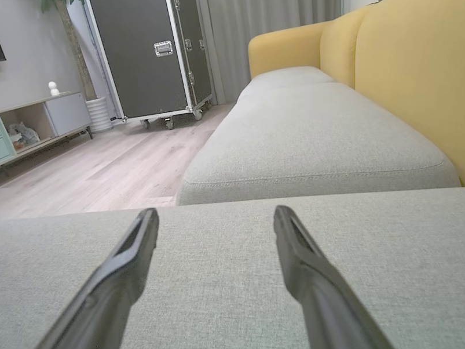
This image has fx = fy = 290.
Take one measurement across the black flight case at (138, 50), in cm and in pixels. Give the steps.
Actual span ~ 101.6 cm
Opposite edges: (103, 60), (201, 33)
Span in the image = sqrt((201 - 103)**2 + (60 - 33)**2) = 102 px
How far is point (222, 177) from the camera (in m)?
0.600
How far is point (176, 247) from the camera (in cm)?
32.1
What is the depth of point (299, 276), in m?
0.082
